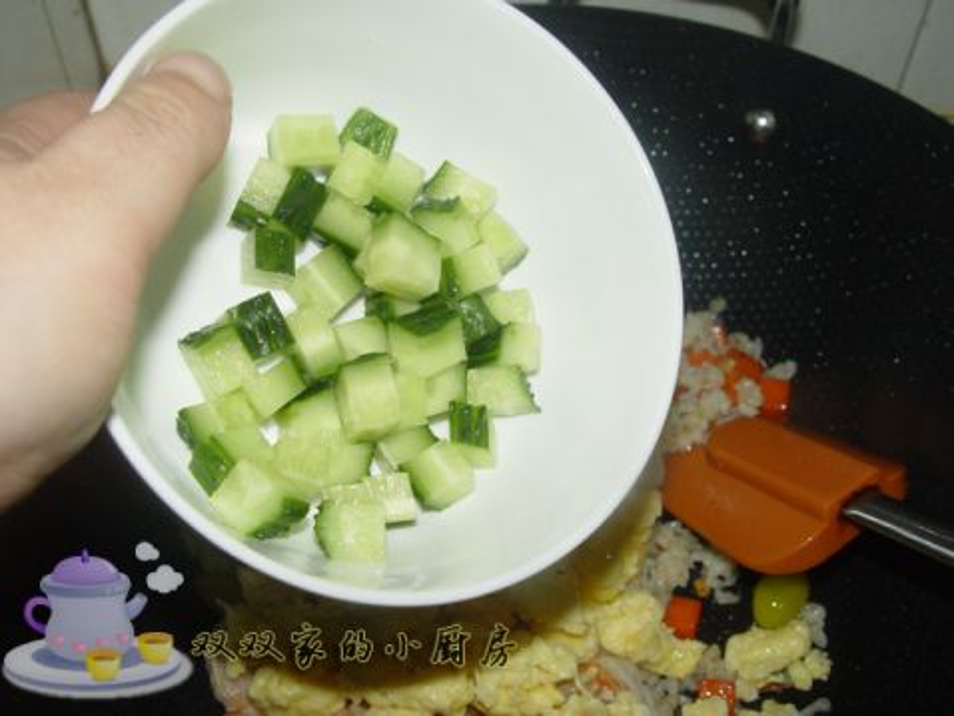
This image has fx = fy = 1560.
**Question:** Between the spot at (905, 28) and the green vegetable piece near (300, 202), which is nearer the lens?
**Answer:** It's the green vegetable piece near (300, 202).

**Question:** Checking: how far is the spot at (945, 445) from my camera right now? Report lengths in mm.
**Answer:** Approximately 415 mm.

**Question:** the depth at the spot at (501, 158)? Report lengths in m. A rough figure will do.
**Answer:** It's 0.35 m away.

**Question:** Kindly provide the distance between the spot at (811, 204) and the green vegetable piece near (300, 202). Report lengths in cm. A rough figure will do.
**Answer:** Best guess: 17 cm.

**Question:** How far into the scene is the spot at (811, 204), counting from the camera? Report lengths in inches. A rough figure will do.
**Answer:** The spot at (811, 204) sits about 17 in away.

